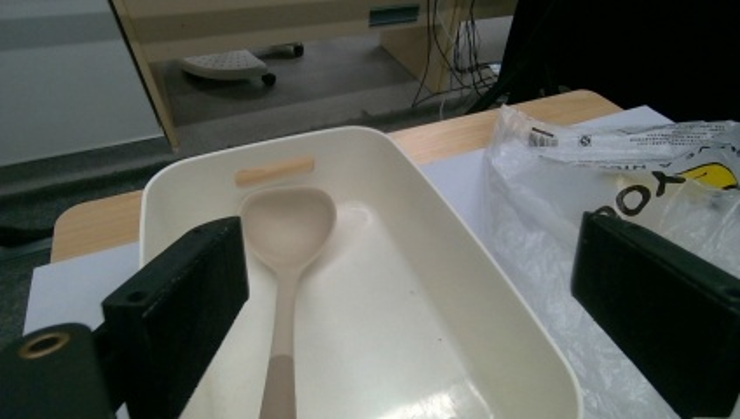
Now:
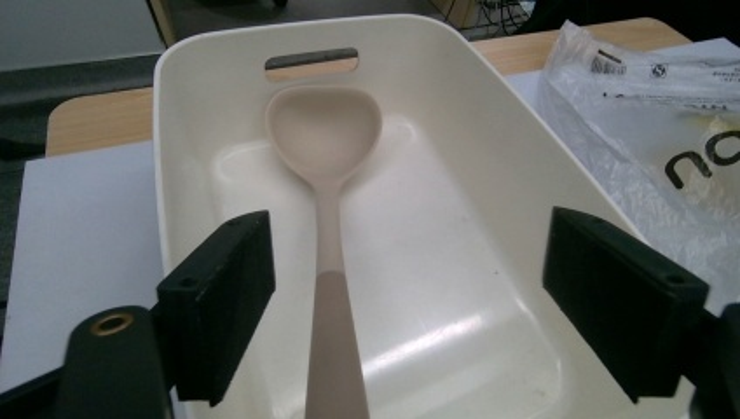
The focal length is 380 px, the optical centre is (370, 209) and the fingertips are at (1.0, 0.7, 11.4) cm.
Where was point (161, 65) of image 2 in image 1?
[147, 190]
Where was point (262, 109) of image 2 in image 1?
[234, 210]
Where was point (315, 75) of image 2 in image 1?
[279, 179]
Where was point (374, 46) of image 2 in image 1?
[326, 153]
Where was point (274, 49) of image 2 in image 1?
[242, 164]
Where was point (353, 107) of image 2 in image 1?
[311, 202]
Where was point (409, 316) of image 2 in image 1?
[361, 388]
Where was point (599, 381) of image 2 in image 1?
out of view
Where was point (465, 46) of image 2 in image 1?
[397, 150]
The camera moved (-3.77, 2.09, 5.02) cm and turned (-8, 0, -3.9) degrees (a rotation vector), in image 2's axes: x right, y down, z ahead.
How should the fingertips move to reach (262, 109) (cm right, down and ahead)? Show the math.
Match in image 1: (234, 210)
Lens distortion: small
Corrected for the turn = (234, 210) rotated by (8, 0, 3.9) degrees = (235, 147)
Shift in y = 147 − 109 = 38 px
Pixels from centre = 147 − 209 = -62 px
Depth = (focal length × move down − pixels from centre × move ahead) ÷ shift = (380 × 2.09 − (-62) × 5.02) ÷ 38 = (794.2 − (-311.24)) ÷ 38 = 1105.44 ÷ 38 = 29.1 cm
Right of the camera = (x − centre x) × depth ÷ focal length = (262 − 370) × 29.1 ÷ 380 = -8.3 cm
Down from the camera = (y − centre y) × depth ÷ focal length = (109 − 209) × 29.1 ÷ 380 = -7.7 cm
From the fingertips = (right, down, depth) − fingertips = (-8.3, -7.7, 29.1) − (1.0, 0.7, 11.4) = (-9.3, -8.4, 17.7) cm
Would closing now pinch that exact spot? no
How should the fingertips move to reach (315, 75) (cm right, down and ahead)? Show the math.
Match in image 1: (279, 179)
Lens distortion: small
Corrected for the turn = (279, 179) rotated by (8, 0, 3.9) degrees = (281, 118)
Shift in y = 118 − 75 = 43 px
Pixels from centre = 118 − 209 = -91 px
Depth = (focal length × move down − pixels from centre × move ahead) ÷ shift = (380 × 2.09 − (-91) × 5.02) ÷ 43 = (794.2 − (-456.82)) ÷ 43 = 1251.02 ÷ 43 = 29.1 cm
Right of the camera = (x − centre x) × depth ÷ focal length = (315 − 370) × 29.1 ÷ 380 = -4.2 cm
Down from the camera = (y − centre y) × depth ÷ focal length = (75 − 209) × 29.1 ÷ 380 = -10.3 cm
From the fingertips = (right, down, depth) − fingertips = (-4.2, -10.3, 29.1) − (1.0, 0.7, 11.4) = (-5.2, -11.0, 17.7) cm
Would closing now pinch that exact spot? no
